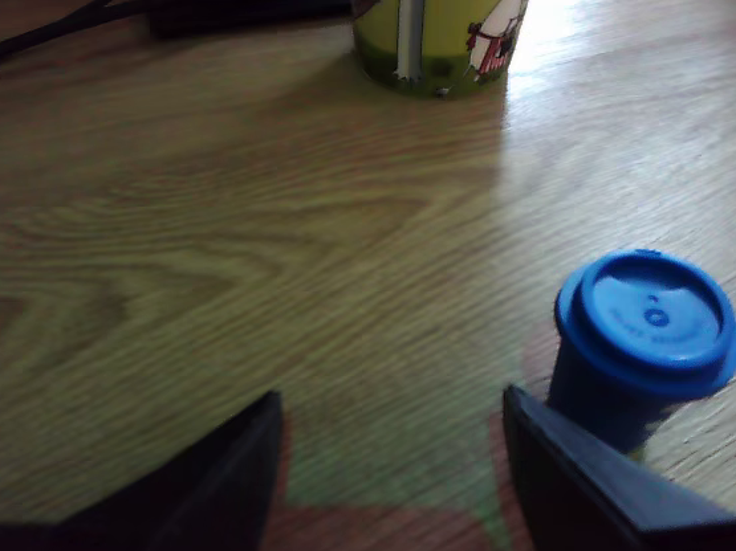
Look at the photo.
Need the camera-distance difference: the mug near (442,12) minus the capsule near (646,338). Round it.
It's 11 centimeters farther away.

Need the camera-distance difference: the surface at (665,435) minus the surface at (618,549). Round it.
It's 7 centimeters farther away.

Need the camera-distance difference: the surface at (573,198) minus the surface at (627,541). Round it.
It's 13 centimeters farther away.

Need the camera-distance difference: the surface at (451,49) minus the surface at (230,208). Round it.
It's 3 centimeters farther away.

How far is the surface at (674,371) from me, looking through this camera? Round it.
I'd estimate 11 centimeters.

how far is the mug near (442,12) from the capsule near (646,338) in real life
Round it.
16 centimeters

